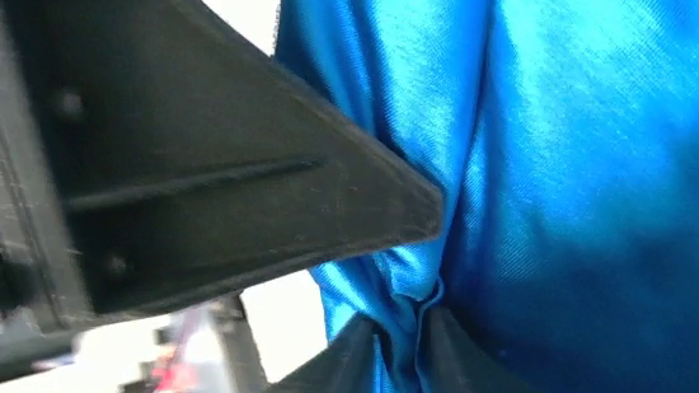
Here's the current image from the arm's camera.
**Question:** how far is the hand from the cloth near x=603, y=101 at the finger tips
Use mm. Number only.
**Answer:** 83

